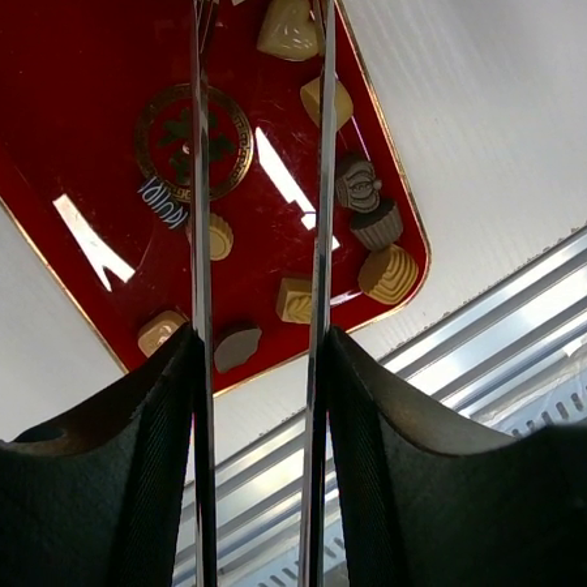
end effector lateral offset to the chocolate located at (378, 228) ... right 57mm
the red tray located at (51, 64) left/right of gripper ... left
